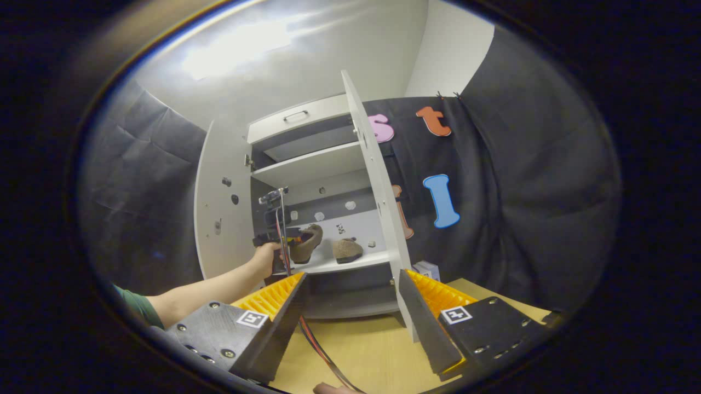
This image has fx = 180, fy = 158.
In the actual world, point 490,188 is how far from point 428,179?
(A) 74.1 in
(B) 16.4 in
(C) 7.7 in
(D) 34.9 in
B
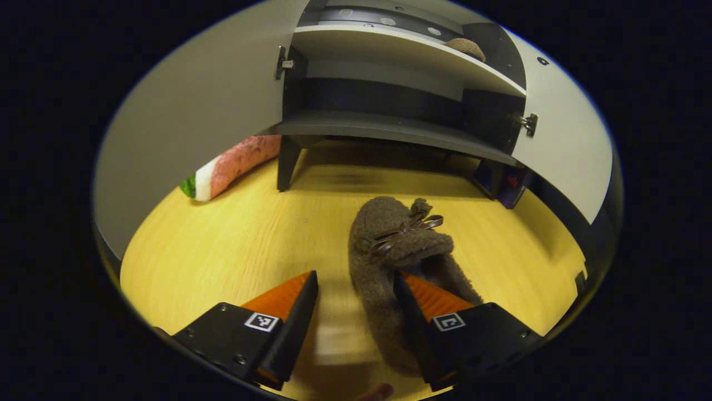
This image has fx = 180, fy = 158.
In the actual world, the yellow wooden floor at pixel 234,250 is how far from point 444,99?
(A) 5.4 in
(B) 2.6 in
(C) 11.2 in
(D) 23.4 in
D
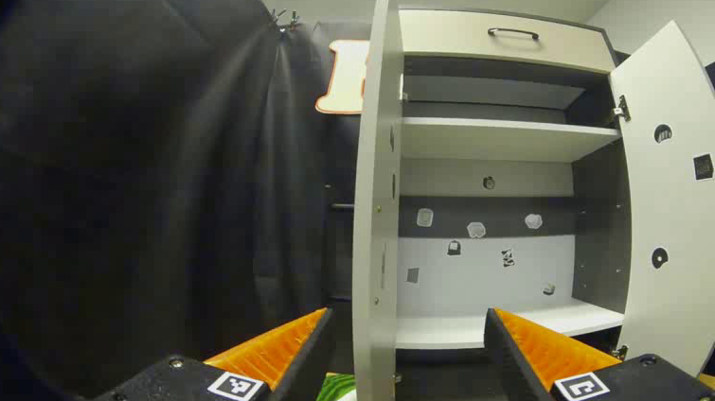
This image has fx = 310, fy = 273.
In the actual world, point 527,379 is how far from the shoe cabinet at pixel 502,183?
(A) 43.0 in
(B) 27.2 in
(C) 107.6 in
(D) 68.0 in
B
